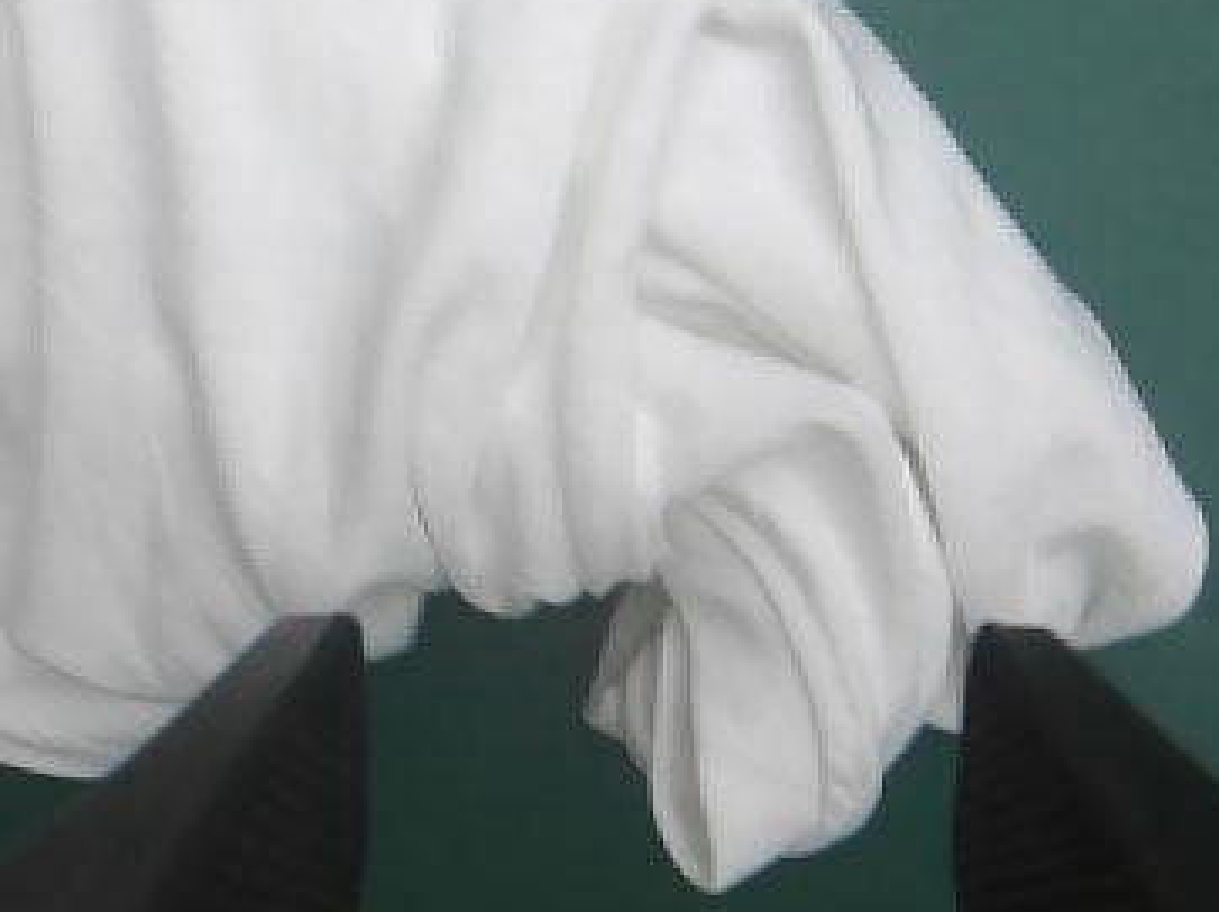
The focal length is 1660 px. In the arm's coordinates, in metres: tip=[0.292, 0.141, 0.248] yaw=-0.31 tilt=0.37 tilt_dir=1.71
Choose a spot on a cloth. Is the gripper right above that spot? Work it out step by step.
Cloth: pixel (223, 136)
Where the gripper would land: (797, 476)
Offset right in the image ~ -0.098 m
Offset up in the image ~ 0.053 m
Image right, in the arm's axes = (cos(yaw), sin(yaw)) = (cos(-0.31), sin(-0.31)) = (0.952, -0.305)
Image up, in the arm's axes = (-sin(yaw), cos(yaw)) = (0.305, 0.952)
Move = offset right * image right + offset up * image up = -0.098 * (0.952, -0.305) + 0.053 * (0.305, 0.952) = (-0.077, 0.080) m
Goal = tip + move = (0.292, 0.141) + (-0.077, 0.080) = (0.215, 0.221) m
Length of the move = sqrt((-0.077)**2 + 0.080**2) = 0.111 m
Lined up (within 0.02 m)? 0.111 >= 0.02, so no
